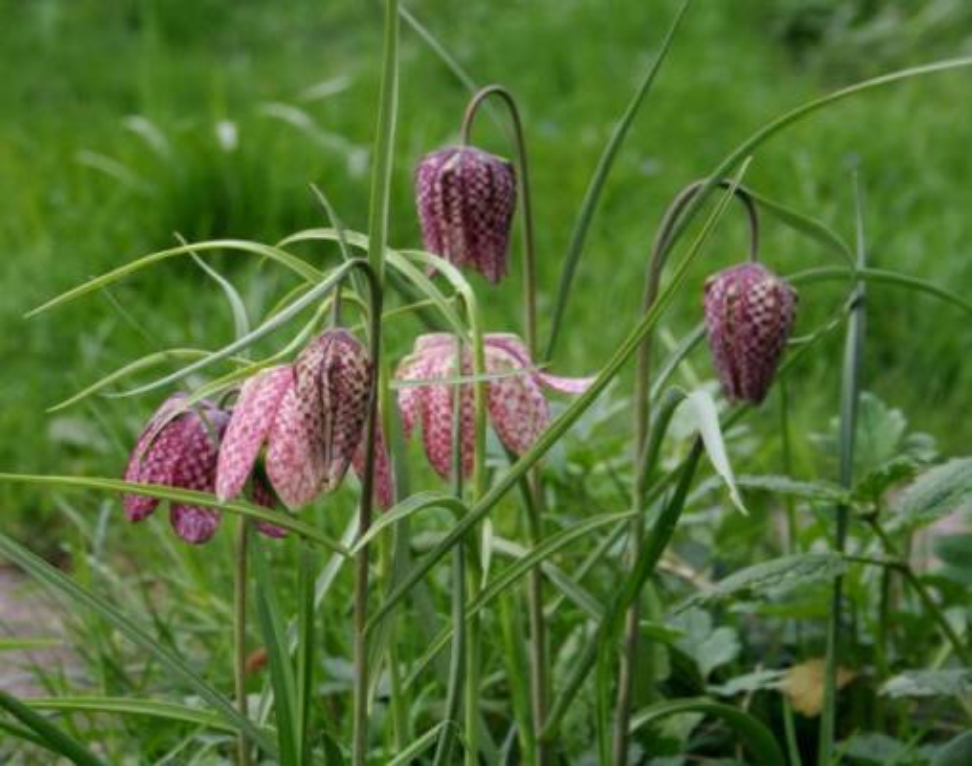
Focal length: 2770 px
Q: Distance of the broad green leaf at (770,579) from the lens?
A: 81.2 cm
